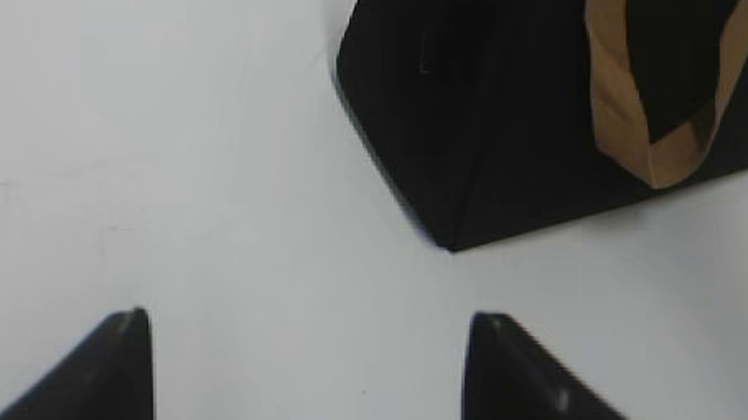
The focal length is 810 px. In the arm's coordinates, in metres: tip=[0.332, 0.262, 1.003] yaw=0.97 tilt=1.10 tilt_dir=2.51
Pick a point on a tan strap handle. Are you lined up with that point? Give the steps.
Tan strap handle: pixel (612, 30)
Going straight down, the gripper lands: below the image
Error right in the image ~ 0.136 m
Error up in the image ~ 0.218 m
Image right, in the arm's axes = (cos(yaw), sin(yaw)) = (cos(0.97), sin(0.97)) = (0.565, 0.825)
Image up, in the arm's axes = (-sin(yaw), cos(yaw)) = (-0.825, 0.565)
Move = error right * image right + error up * image up = 0.136 * (0.565, 0.825) + 0.218 * (-0.825, 0.565) = (-0.103, 0.235) m
Target = tip + move = (0.332, 0.262) + (-0.103, 0.235) = (0.229, 0.497) m
Distance to move = sqrt((-0.103)**2 + 0.235**2) = 0.257 m
Lined up (within 0.02 m)? 0.257 >= 0.02, so no
